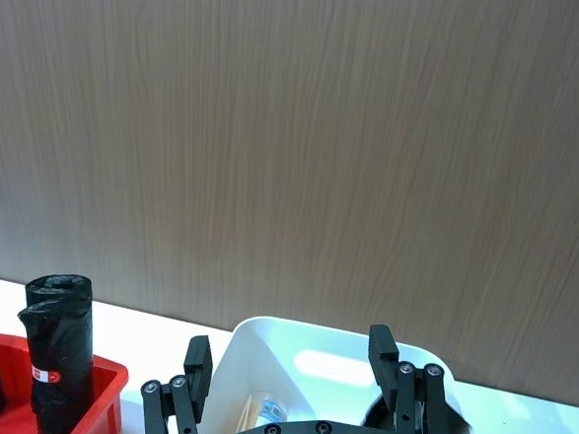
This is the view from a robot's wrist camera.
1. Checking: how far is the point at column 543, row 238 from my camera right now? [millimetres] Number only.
395
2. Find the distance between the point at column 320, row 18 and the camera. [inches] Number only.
14.1
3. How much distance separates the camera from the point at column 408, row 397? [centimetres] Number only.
12.6
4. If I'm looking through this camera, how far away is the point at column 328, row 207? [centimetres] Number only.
42.7
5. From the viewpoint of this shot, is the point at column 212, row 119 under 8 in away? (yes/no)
no
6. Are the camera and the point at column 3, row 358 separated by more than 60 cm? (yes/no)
no
